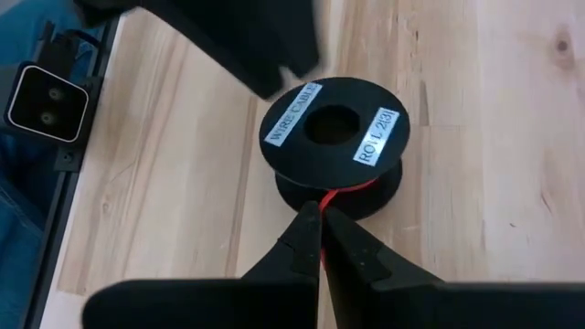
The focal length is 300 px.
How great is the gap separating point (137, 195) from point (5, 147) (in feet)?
1.695

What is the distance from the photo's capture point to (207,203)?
190 millimetres

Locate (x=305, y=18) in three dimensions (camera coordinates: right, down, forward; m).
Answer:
(0.004, -0.046, 0.091)

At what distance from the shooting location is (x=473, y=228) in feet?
0.486

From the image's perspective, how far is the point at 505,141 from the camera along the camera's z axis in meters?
0.153

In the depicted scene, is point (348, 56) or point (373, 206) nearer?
point (373, 206)

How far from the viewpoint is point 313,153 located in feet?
0.425

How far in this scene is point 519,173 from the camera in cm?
14.8

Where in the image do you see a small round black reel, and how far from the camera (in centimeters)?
(333, 145), 13.1 centimeters

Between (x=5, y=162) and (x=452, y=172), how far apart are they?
720mm

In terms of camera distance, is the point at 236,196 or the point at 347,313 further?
the point at 236,196

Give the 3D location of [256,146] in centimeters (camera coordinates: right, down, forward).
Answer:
(-2.4, -1.2, 19.0)

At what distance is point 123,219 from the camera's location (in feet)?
0.671

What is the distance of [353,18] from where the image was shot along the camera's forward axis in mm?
194

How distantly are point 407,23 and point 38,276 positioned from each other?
308 millimetres

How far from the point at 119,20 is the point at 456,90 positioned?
0.886 feet

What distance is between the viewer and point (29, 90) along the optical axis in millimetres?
191

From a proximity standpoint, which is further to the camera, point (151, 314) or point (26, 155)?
point (26, 155)
